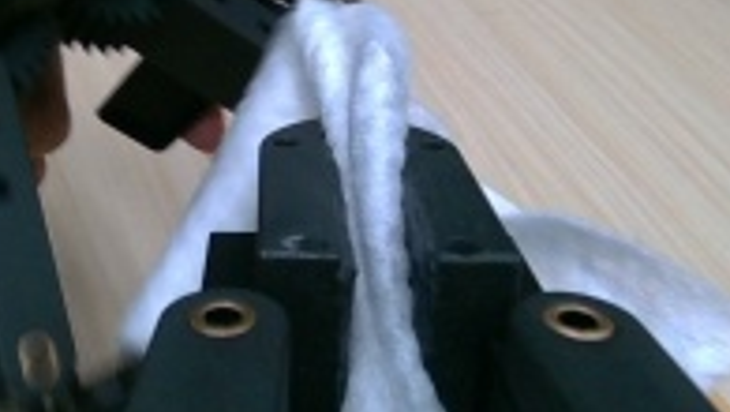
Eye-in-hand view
Prompt: The white wipe at (365, 129) or the spot at pixel (511, 316), farther from camera?
A: the spot at pixel (511, 316) B: the white wipe at (365, 129)
Response: B

Prompt: How do the spot at pixel (709, 249) and the spot at pixel (424, 170) compare, which is closer to the camera?
A: the spot at pixel (424, 170) B: the spot at pixel (709, 249)
Response: A

Prompt: depth of the spot at pixel (559, 353)
A: 6.6 centimeters B: 12.7 centimeters
Response: A

